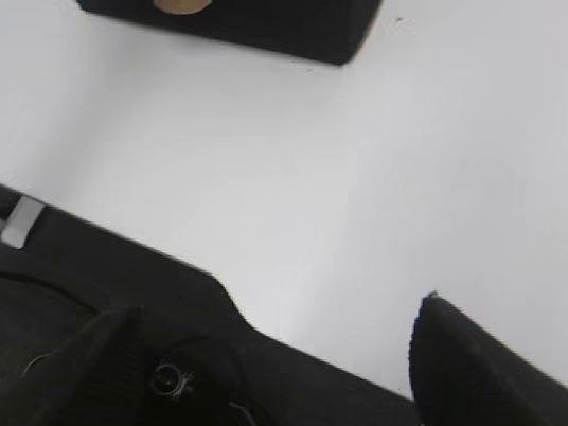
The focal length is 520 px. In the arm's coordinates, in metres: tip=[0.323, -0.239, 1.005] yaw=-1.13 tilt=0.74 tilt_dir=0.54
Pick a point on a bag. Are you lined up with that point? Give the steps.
Bag: pixel (259, 21)
Where the gripper would land if lowered vertically: (314, 396)
Error right in the picture: about -0.024 m
Error up in the picture: about 0.244 m
Picture right, in the arm's axes = (cos(yaw), sin(yaw)) = (cos(-1.13), sin(-1.13)) = (0.427, -0.904)
Picture up, in the arm's axes = (-sin(yaw), cos(yaw)) = (0.904, 0.427)
Move = error right * picture right + error up * picture up = -0.024 * (0.427, -0.904) + 0.244 * (0.904, 0.427) = (0.210, 0.126) m
New position = tip + move = (0.323, -0.239) + (0.210, 0.126) = (0.533, -0.113) m
Length of the move = sqrt(0.210^2 + 0.126^2) = 0.245 m
Lined up (within 0.02 m)? 0.245 >= 0.02, so no
